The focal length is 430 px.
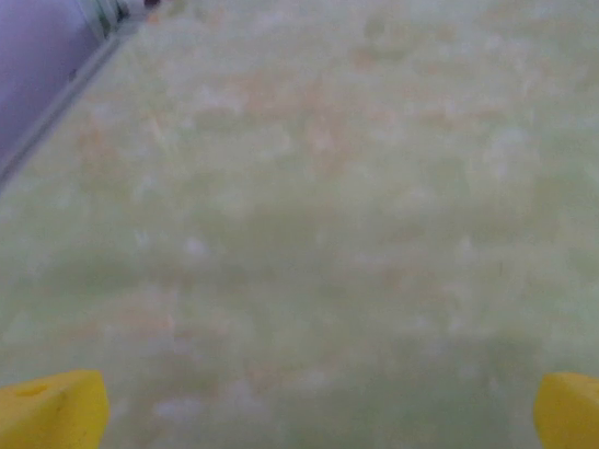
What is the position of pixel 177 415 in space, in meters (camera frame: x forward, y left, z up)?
(0.143, 0.040, -0.064)

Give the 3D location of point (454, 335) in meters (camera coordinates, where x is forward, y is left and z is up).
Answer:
(0.144, -0.053, -0.038)

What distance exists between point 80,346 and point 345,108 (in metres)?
0.177

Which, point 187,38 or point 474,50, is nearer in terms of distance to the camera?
point 474,50

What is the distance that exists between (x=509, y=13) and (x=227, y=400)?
0.301 meters

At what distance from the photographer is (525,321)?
142 millimetres

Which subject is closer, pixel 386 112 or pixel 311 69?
pixel 386 112

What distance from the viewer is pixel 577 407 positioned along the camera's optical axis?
78 mm

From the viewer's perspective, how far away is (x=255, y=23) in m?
0.349

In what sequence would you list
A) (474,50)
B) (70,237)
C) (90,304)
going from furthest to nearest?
(474,50), (70,237), (90,304)

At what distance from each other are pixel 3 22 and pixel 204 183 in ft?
0.938

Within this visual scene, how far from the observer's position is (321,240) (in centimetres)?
18.3

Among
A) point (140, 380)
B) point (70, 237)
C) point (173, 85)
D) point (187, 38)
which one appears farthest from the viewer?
point (187, 38)

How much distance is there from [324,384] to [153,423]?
58 mm

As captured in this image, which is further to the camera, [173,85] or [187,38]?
[187,38]

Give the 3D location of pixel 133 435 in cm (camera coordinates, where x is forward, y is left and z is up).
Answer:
(14.1, 5.5, -6.9)

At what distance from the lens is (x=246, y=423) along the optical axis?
0.448ft

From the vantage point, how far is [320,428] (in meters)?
0.131

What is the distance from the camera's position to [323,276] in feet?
0.557

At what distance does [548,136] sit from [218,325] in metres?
0.174

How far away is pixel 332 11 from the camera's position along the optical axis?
1.117 ft

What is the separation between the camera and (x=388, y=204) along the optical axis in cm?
19.0
